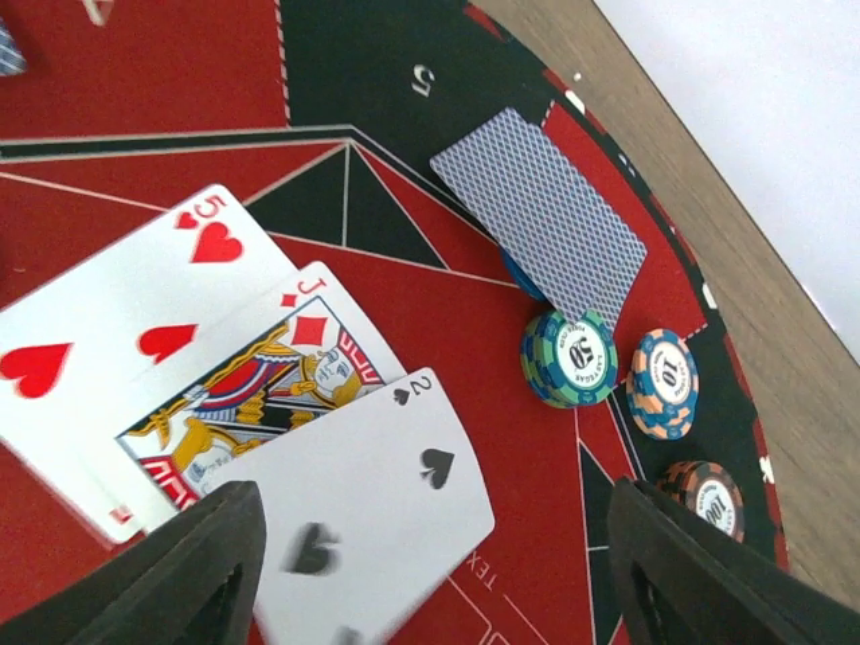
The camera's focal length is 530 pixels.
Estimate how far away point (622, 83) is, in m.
0.29
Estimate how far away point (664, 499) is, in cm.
8.0
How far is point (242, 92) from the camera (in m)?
0.17
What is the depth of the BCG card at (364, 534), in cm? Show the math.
True size ≈ 6.6 cm
Endpoints: (312, 424), (405, 618)
Size in pixels = √((405 − 312)² + (618 − 424)²) = 215 px
Depth = focal length × true size / size in pixels = 530 × 6.6 / 215 = 16.3 cm
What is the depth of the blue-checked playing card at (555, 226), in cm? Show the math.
True size ≈ 10.1 cm
Endpoints: (472, 132), (622, 302)
Size in pixels = √((622 − 472)² + (302 − 132)²) = 227 px
Depth = focal length × true size / size in pixels = 530 × 10.1 / 227 = 23.6 cm
